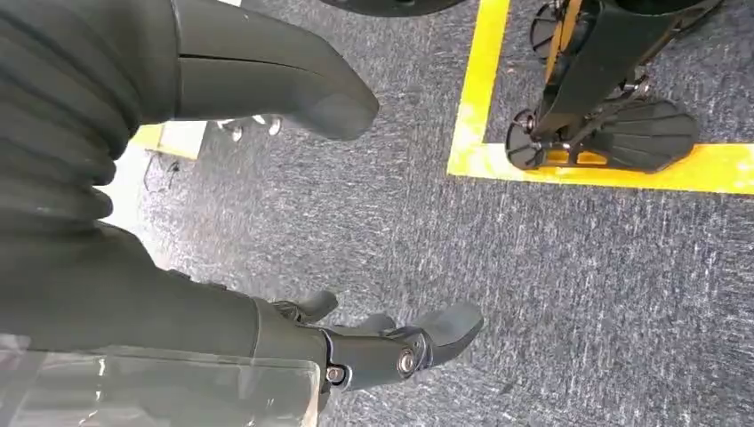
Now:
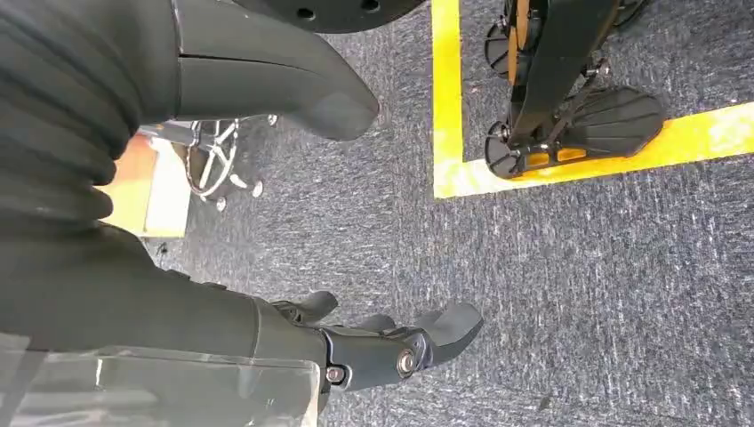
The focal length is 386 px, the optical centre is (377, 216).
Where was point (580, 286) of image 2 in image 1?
[567, 290]
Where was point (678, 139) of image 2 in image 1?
[704, 166]
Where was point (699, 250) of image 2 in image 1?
[692, 280]
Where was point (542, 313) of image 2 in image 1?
[525, 307]
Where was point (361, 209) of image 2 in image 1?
[372, 169]
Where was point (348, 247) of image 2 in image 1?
[353, 204]
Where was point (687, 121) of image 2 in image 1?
[719, 149]
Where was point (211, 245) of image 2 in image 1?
[221, 173]
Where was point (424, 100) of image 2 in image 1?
[457, 70]
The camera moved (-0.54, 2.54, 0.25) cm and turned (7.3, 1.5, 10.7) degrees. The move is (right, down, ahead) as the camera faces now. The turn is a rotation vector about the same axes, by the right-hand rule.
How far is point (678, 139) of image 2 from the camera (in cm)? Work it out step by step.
In image 1: (704, 166)
Lens distortion: small
With the camera's turn undone = (704, 166) rotated by (-7.3, -1.5, -10.7) degrees = (672, 159)
Shift in y = 159 − 139 = 20 px
Pixels from centre = 159 − 216 = -57 px
Depth = (focal length × move down − pixels from centre × move ahead) / shift = (386 × 2.54 − (-57) × 0.25) / 20 = (980.44 − (-14.25)) / 20 = 994.69 / 20 = 49.7 cm
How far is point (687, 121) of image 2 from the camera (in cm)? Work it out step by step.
In image 1: (719, 149)
Lens distortion: small
With the camera's turn undone = (719, 149) rotated by (-7.3, -1.5, -10.7) degrees = (681, 141)
Shift in y = 141 − 121 = 20 px
Pixels from centre = 141 − 216 = -75 px
Depth = (focal length × move down − pixels from centre × move ahead) / shift = (386 × 2.54 − (-75) × 0.25) / 20 = (980.44 − (-18.75)) / 20 = 999.19 / 20 = 50.0 cm
